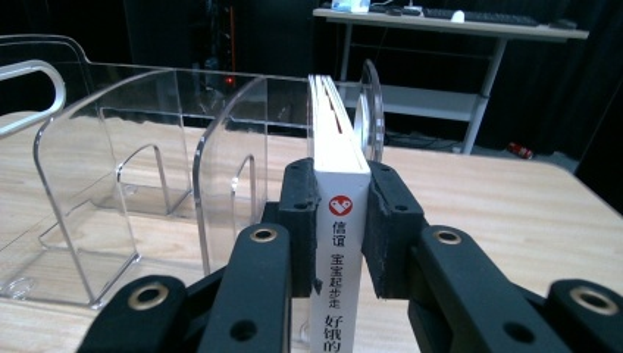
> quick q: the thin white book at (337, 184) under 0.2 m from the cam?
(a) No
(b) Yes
b
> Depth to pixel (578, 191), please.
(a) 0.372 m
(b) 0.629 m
a
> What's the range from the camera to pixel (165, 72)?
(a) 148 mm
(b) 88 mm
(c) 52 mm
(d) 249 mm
d
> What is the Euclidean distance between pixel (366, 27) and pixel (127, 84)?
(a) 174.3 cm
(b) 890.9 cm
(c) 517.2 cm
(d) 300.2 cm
a
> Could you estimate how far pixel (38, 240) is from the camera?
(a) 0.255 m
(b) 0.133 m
a
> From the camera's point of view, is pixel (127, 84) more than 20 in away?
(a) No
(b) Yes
a
